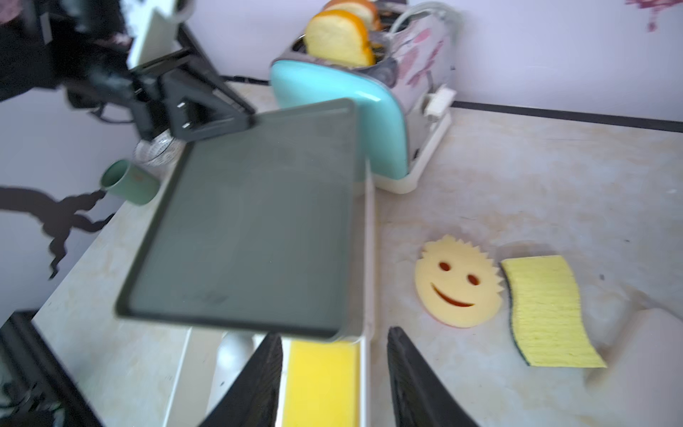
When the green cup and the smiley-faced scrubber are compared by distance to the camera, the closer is the smiley-faced scrubber.
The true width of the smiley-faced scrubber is 10.3 centimeters.
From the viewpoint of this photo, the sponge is 23.3 centimeters away.
